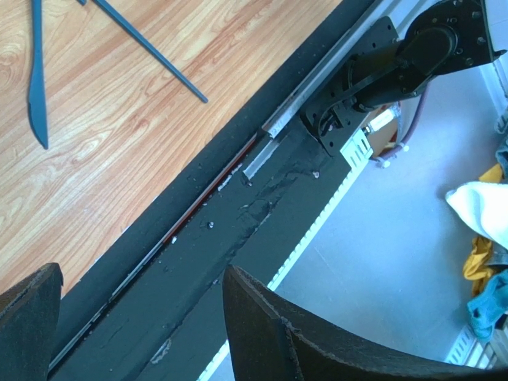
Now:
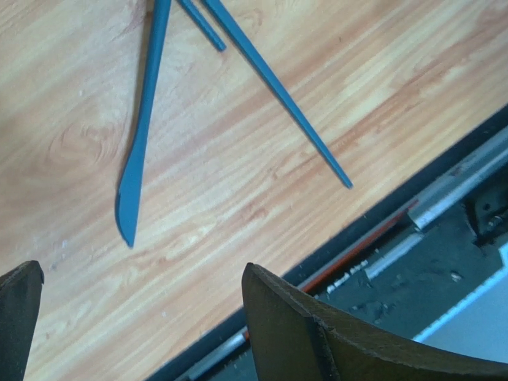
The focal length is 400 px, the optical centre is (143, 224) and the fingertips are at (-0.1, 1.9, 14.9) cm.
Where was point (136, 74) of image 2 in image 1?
[27, 19]
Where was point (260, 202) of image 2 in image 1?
[141, 114]
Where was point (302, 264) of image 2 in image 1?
[190, 168]
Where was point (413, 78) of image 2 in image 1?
[226, 26]
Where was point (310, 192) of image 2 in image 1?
[177, 106]
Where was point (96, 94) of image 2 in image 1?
[1, 32]
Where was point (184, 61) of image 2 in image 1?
[60, 11]
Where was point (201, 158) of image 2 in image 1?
[87, 79]
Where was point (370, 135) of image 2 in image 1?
[209, 65]
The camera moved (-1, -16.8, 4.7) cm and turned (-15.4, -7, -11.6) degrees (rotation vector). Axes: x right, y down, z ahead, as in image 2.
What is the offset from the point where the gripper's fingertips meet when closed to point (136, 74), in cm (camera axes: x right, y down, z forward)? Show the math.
Same point in image 1: (27, 19)
Lens distortion: small
With the camera's turn undone = (27, 19) rotated by (15.4, 7, 11.6) degrees = (123, -154)
Shift in y = -154 - 74 = -228 px
Pixels from centre = -154 - 224 = -378 px
Depth = (focal length * move down - pixels from centre * move ahead) / shift = (400 * (-16.8) - (-378) * 4.7) / (-228) = (-6720 - (-1776.6)) / (-228) = -4943.4 / (-228) = 21.7 cm
Right of the camera = (x - centre x) * depth / focal length = (136 - 143) * 21.7 / 400 = -0.4 cm
Down from the camera = (y - centre y) * depth / focal length = (74 - 224) * 21.7 / 400 = -8.1 cm
Offset = (right, down, depth) - fingertips = (-0.4, -8.1, 21.7) - (-0.1, 1.9, 14.9) = (-0.3, -10.0, 6.8) cm
Between the fingers? no
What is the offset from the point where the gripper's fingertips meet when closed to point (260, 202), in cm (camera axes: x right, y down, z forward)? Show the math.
Same point in image 1: (141, 114)
Lens distortion: small
With the camera's turn undone = (141, 114) rotated by (15.4, 7, 11.6) degrees = (230, -8)
Shift in y = -8 - 202 = -210 px
Pixels from centre = -8 - 224 = -232 px
Depth = (focal length * move down - pixels from centre * move ahead) / shift = (400 * (-16.8) - (-232) * 4.7) / (-210) = (-6720 - (-1090.4)) / (-210) = -5629.6 / (-210) = 26.8 cm
Right of the camera = (x - centre x) * depth / focal length = (260 - 143) * 26.8 / 400 = 7.8 cm
Down from the camera = (y - centre y) * depth / focal length = (202 - 224) * 26.8 / 400 = -1.5 cm
Offset = (right, down, depth) - fingertips = (7.8, -1.5, 26.8) - (-0.1, 1.9, 14.9) = (7.9, -3.4, 11.9) cm
Between the fingers? no
